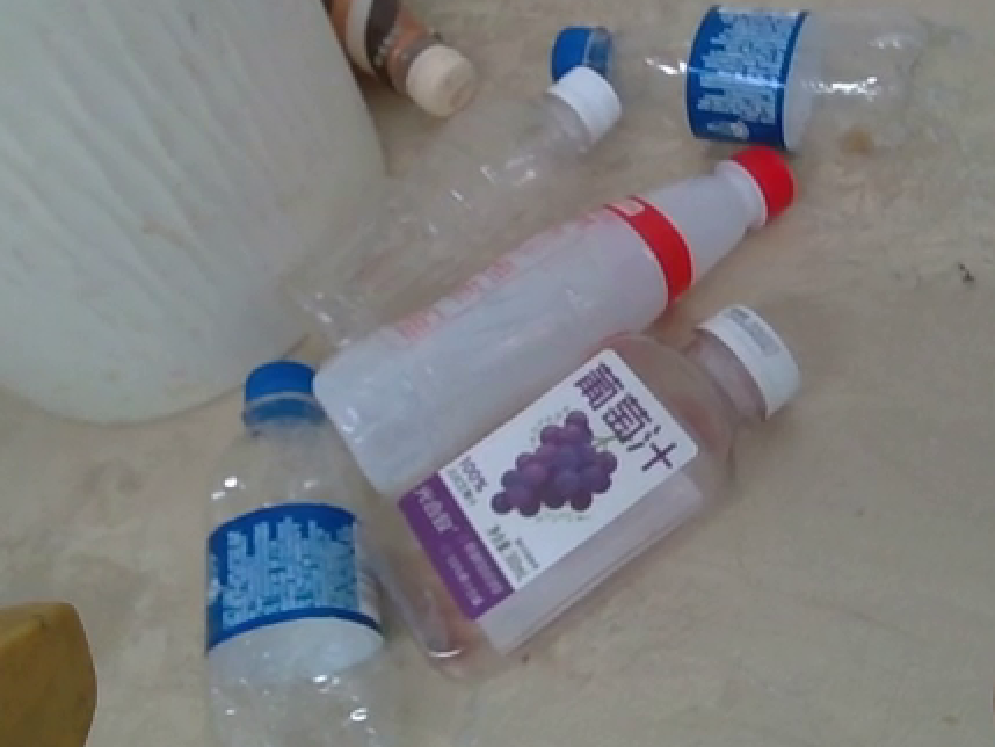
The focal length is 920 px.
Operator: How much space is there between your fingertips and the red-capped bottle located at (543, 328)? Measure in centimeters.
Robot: 23.1
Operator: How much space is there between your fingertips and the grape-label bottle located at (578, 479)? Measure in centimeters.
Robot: 21.1
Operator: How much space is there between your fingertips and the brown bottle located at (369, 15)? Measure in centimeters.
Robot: 41.9
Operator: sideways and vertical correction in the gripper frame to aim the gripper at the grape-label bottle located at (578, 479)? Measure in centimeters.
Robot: 1.1 right / 11.1 down
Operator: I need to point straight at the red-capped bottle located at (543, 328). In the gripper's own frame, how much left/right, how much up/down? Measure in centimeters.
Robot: 0.1 left / 7.5 down
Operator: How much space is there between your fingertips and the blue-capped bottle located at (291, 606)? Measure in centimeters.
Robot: 21.7
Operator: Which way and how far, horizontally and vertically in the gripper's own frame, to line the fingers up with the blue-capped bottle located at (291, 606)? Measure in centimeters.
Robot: 8.0 left / 13.8 down
